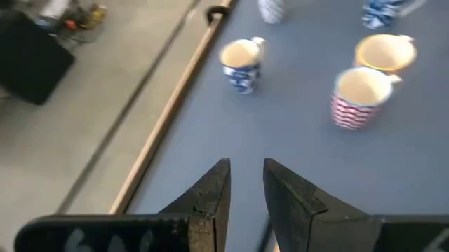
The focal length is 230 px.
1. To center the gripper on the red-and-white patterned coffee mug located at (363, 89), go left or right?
right
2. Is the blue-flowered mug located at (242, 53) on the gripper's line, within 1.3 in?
No
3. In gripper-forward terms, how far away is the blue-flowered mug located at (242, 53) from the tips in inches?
17.2
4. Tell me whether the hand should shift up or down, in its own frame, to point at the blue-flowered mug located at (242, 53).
up
